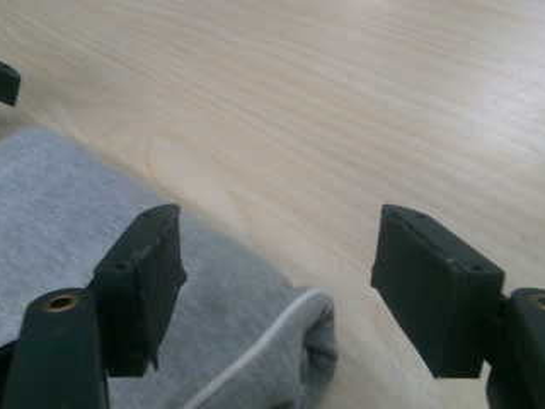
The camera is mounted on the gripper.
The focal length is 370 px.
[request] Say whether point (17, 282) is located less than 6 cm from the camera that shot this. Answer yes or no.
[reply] No.
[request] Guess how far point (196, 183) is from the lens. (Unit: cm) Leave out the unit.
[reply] 19.8
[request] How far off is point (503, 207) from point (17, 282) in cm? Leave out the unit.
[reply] 21.5
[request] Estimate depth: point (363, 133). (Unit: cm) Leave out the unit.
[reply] 20.7
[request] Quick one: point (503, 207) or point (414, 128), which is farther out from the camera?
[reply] point (414, 128)
